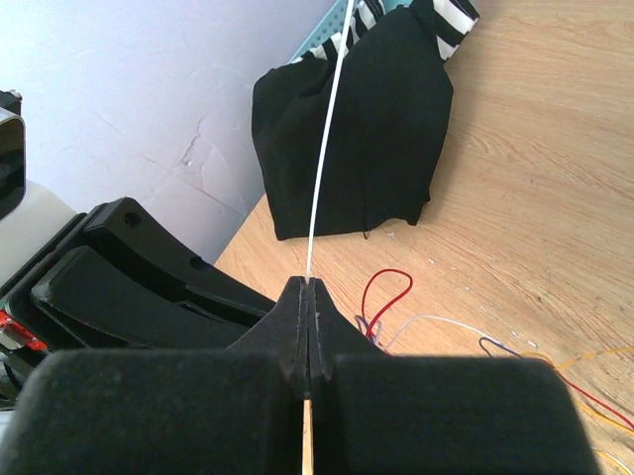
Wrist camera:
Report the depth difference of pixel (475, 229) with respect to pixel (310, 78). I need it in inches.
-4.1
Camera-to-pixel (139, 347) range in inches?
5.8
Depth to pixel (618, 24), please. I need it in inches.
15.9
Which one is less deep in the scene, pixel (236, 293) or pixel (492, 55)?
pixel (236, 293)
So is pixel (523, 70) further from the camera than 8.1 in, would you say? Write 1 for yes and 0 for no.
1
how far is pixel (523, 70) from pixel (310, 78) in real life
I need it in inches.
10.4
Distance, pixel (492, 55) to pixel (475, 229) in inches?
9.6
